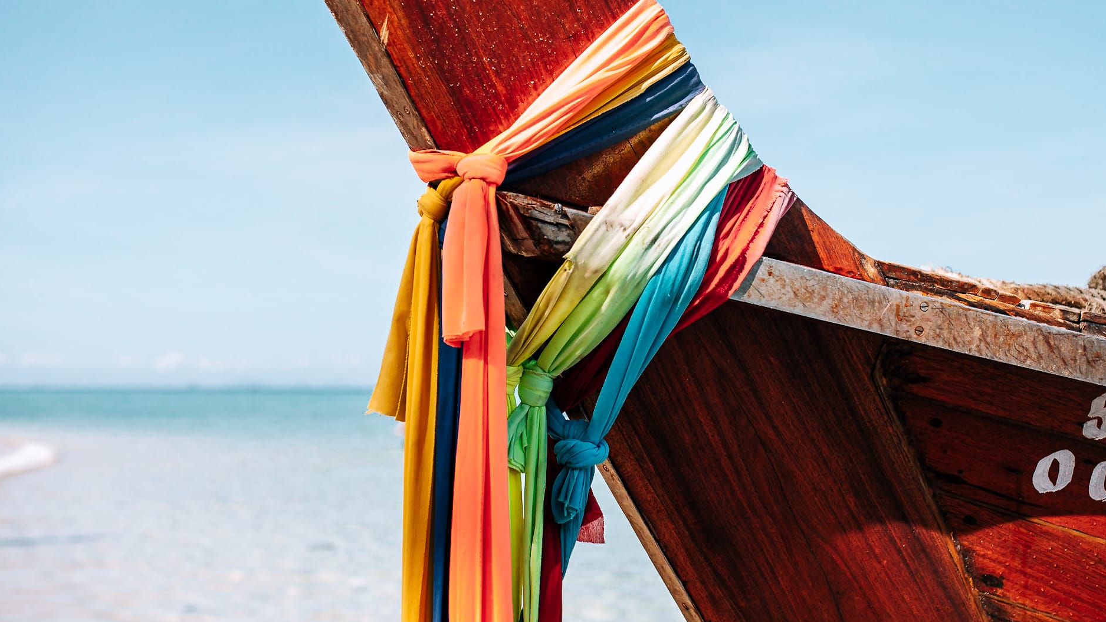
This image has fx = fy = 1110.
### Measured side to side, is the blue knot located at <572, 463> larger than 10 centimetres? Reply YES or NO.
NO

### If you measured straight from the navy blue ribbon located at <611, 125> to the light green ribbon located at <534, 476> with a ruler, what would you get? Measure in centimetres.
Roughly 42.2 centimetres

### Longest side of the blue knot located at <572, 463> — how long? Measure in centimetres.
Roughly 15.8 centimetres

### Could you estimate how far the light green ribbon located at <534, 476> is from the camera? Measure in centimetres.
Roughly 126.9 centimetres

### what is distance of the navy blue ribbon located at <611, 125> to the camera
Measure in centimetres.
Roughly 131.9 centimetres

